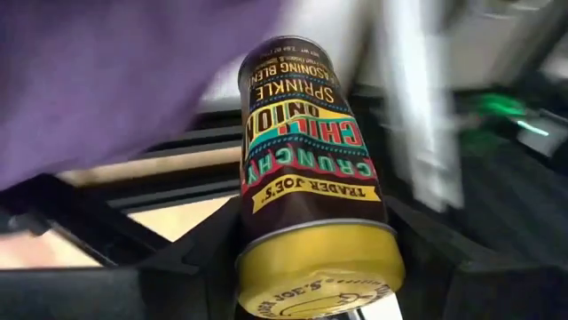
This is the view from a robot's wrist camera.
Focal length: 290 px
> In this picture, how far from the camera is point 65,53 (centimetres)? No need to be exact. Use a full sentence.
Looking through the camera, point 65,53 is about 9cm away.
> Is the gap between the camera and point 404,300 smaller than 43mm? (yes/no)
No.
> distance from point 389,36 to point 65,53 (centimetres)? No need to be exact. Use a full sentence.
The distance of point 389,36 from point 65,53 is about 18cm.
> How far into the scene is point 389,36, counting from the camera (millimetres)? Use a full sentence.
The distance between the lens and point 389,36 is 188mm.
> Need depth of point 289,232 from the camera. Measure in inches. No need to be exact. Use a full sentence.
In this image, the depth of point 289,232 is roughly 3in.
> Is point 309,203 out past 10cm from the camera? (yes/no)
No.
